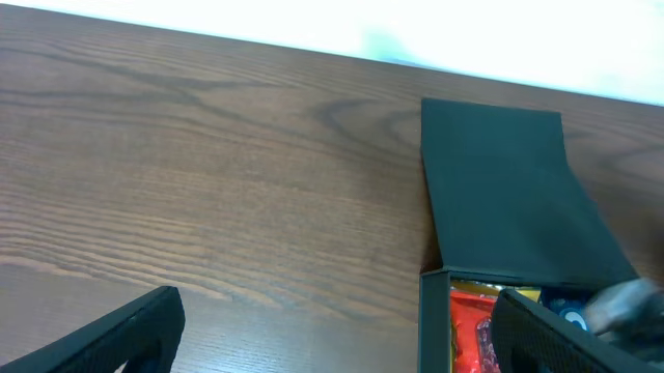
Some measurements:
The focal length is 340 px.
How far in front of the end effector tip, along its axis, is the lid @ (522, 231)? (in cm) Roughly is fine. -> 24 centimeters
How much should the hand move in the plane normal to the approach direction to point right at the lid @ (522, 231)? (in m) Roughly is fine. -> Right: 0.21 meters, then down: 0.13 meters
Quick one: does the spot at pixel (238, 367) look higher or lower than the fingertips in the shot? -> Lower
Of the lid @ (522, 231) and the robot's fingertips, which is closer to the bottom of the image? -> The robot's fingertips
